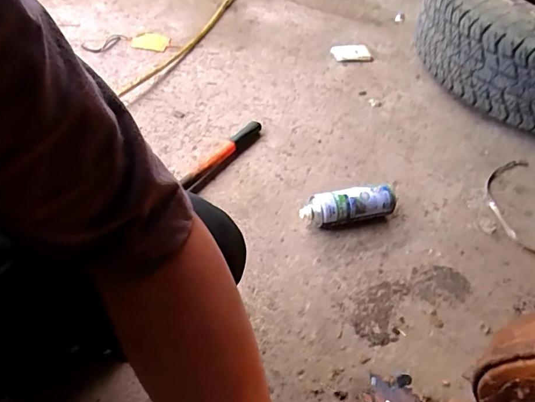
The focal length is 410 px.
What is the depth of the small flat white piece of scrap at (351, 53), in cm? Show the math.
Endpoints: (331, 54), (370, 52)
Physical size: about 11.8 cm
Size in the image = sqrt((370 - 331)^2 + (54 - 52)^2) = 39 px
Distance from the camera = focal length * physical size / size in the image = 410 * 11.8 / 39 = 124.1 cm
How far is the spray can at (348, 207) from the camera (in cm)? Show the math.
Endpoints: (299, 215), (396, 198)
Physical size: about 19.8 cm
Size in the image = sqrt((396 - 299)^2 + (215 - 198)^2) = 98 px
Distance from the camera = focal length * physical size / size in the image = 410 * 19.8 / 98 = 82.8 cm
